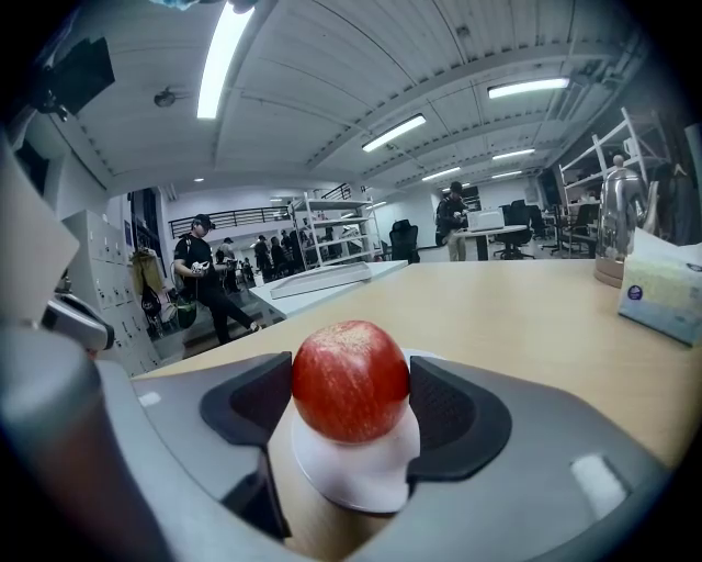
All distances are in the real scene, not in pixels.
pixel (370, 168) / pixel (290, 420) distance: 5.11 metres
depth at pixel (335, 157): 3.26 metres
depth at pixel (282, 133): 2.04 metres
